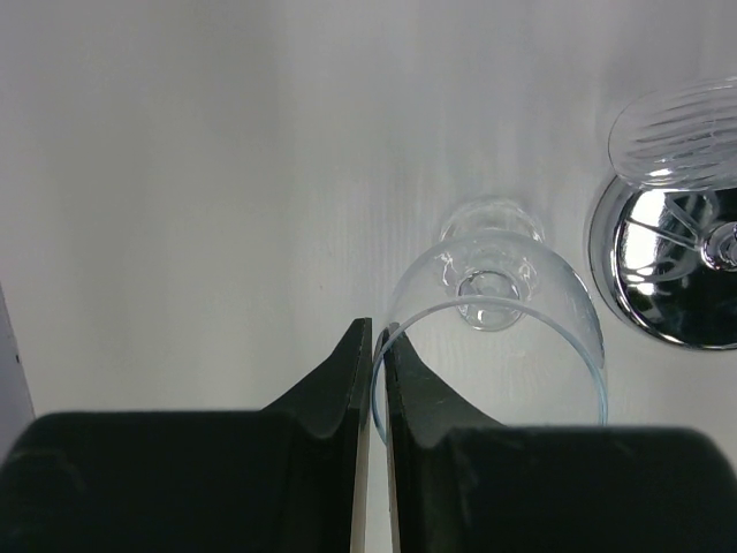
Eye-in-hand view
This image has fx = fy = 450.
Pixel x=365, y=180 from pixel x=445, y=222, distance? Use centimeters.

6.2 cm.

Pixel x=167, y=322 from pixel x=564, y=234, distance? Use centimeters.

31.3 cm.

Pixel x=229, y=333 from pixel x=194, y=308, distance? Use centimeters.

3.5 cm.

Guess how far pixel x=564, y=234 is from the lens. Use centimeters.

29.9 cm.

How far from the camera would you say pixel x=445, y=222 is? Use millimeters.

309 mm.

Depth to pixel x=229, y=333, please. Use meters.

0.363 m.

